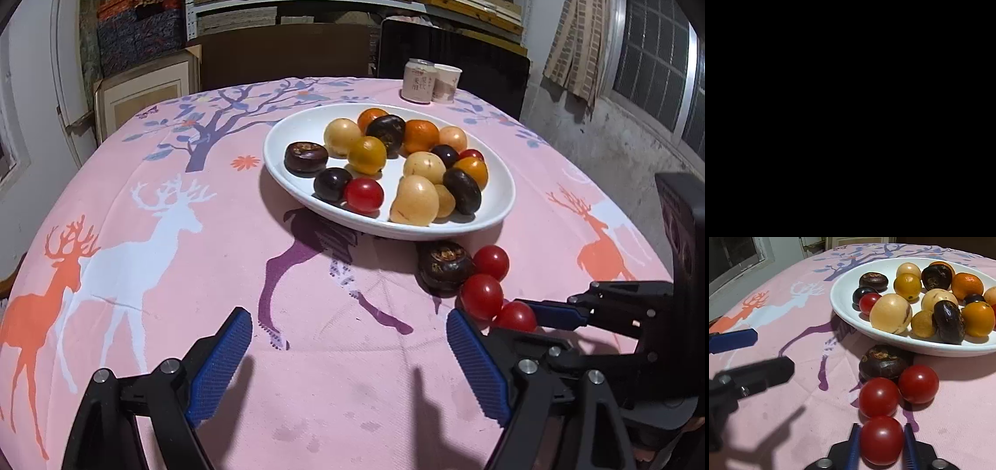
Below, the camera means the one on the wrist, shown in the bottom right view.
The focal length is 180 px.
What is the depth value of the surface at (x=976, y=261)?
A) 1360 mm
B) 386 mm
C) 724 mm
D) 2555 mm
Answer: B
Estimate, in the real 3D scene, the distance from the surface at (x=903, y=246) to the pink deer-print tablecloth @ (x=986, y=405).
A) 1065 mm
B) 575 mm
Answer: B
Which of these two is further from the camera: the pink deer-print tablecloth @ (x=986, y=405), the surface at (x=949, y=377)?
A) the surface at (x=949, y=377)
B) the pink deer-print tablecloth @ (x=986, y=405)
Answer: A
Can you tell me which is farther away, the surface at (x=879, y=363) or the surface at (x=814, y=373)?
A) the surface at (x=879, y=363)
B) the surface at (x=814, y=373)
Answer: B
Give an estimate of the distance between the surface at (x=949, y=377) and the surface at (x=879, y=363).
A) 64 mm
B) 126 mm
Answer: A
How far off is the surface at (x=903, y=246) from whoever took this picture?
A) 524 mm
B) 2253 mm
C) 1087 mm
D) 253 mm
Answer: A
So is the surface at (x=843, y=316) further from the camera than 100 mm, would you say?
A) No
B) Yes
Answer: B
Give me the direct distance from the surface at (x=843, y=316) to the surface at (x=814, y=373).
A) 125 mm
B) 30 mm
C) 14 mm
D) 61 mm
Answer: D
